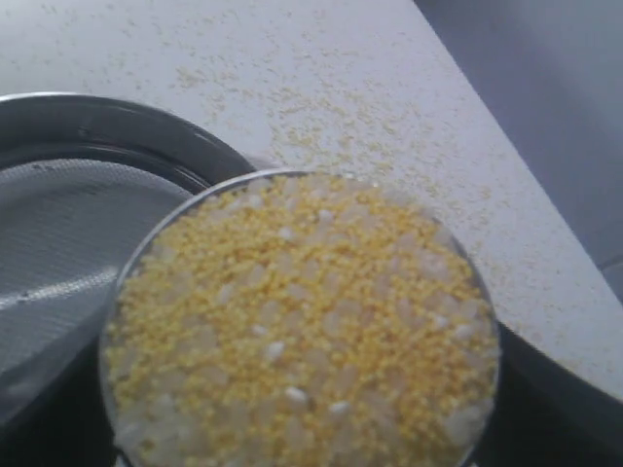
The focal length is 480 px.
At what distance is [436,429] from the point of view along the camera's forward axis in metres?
0.06

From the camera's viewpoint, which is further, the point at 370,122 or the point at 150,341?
the point at 370,122

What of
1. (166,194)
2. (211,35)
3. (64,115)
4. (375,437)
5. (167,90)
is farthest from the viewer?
(211,35)

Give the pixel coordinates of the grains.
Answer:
(302, 321)

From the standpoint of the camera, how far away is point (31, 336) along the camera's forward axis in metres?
0.24

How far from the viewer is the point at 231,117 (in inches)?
14.89

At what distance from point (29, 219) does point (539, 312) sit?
0.38 m

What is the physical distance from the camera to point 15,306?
9.68 inches

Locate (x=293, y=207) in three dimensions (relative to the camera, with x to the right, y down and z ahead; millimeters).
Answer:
(-3, -1, 91)

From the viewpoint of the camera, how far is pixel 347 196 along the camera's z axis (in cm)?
9.3

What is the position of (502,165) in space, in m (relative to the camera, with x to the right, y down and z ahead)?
(0.200, -0.049, 0.503)

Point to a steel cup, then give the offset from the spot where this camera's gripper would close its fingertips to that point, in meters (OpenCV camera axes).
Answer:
[292,177], offset (-0.003, -0.039, -0.025)

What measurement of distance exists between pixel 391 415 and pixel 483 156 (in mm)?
470

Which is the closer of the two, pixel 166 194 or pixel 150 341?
pixel 150 341

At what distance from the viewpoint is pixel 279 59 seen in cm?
44.2

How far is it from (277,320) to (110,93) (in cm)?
32.1

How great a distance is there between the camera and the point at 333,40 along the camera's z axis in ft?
1.62

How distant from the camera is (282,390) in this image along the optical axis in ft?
0.22

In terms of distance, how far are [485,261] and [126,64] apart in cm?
33.1
